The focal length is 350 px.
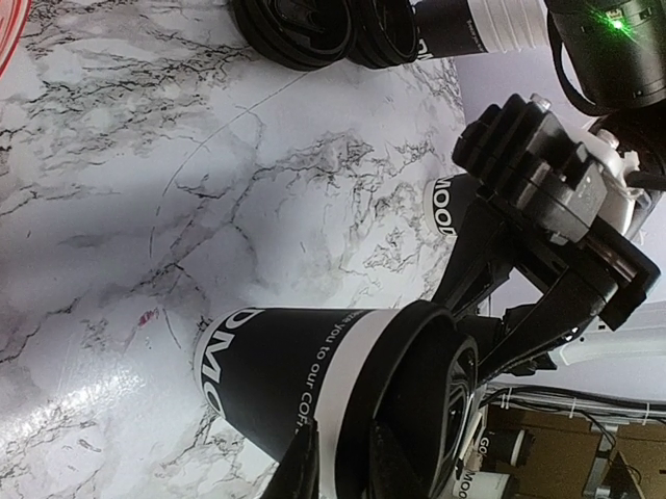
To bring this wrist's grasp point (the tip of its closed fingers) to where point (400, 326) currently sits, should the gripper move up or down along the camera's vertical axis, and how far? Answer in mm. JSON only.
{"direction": "up", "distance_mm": 33}

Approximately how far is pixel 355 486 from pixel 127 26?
194 millimetres

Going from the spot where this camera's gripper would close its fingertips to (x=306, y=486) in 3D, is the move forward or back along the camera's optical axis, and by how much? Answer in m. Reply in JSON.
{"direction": "back", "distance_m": 0.028}

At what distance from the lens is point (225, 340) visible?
0.146 m

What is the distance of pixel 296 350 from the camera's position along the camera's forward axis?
0.118 m

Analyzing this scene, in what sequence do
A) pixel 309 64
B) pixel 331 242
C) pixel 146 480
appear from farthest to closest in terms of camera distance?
pixel 331 242, pixel 309 64, pixel 146 480

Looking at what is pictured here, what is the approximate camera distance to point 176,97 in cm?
13.7

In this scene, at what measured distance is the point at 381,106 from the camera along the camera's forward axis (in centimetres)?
26.1

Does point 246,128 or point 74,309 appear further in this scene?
point 246,128

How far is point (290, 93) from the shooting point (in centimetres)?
19.0

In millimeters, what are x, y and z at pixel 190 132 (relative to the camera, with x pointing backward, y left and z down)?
(-145, 68, -57)

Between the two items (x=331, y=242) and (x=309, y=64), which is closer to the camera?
(x=309, y=64)

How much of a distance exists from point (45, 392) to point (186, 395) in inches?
2.68

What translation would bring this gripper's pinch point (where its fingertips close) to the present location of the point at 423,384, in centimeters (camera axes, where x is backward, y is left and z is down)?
(0.0, -2.3, -1.7)

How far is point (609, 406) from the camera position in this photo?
519mm

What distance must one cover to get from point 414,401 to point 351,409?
0.018 meters

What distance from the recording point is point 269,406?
0.116m

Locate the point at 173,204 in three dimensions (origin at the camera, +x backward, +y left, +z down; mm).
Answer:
(-142, 73, -23)

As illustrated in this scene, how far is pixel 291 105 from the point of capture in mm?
191

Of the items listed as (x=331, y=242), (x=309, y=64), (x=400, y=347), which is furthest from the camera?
(x=331, y=242)

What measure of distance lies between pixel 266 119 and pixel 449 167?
25.1cm

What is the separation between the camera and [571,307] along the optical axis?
0.414 feet

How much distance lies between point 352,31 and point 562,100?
1.525 ft

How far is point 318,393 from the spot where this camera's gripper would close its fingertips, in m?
0.016

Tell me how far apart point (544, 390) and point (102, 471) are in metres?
0.758

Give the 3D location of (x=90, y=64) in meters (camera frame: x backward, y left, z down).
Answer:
(-0.103, 0.102, -0.078)

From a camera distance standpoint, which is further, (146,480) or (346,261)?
(346,261)
